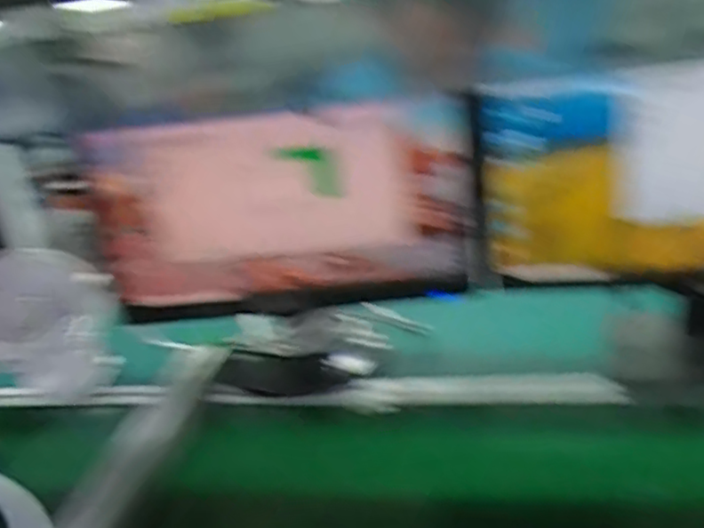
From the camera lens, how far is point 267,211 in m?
0.78

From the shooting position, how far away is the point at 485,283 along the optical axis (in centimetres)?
79.2

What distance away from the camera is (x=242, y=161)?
0.72 meters

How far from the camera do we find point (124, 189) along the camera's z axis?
2.458ft

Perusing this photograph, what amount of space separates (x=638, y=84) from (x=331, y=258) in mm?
371

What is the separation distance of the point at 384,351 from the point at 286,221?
0.23 meters

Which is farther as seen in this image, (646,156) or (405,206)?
(405,206)

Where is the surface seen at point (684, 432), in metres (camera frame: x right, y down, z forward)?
(0.401, 0.203, 0.827)

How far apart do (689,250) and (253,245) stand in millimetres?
477

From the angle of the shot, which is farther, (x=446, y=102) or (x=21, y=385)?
(x=21, y=385)

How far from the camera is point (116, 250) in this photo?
0.79 metres

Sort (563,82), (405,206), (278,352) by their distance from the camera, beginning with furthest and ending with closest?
(278,352)
(405,206)
(563,82)

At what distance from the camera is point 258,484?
690 mm

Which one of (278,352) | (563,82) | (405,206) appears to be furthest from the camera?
(278,352)

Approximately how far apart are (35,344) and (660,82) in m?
0.75

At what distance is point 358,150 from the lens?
0.74 m

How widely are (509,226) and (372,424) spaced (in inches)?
10.39

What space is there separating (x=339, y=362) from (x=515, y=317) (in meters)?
0.23

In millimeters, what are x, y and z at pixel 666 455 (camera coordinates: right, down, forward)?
(337, 206, 736)

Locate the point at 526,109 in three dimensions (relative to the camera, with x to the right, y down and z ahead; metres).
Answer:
(0.175, -0.155, 0.687)

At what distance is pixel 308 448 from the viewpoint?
728 mm

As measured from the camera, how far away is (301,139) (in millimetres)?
715

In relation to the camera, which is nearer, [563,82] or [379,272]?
[563,82]
